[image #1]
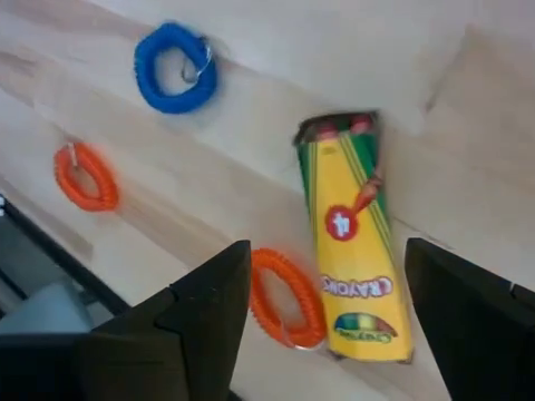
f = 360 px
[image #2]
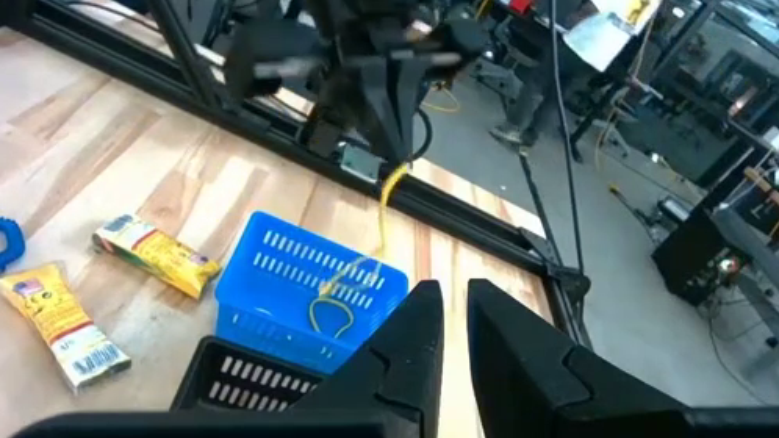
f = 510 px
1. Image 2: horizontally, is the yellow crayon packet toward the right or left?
Left
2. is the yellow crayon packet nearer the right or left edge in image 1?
Right
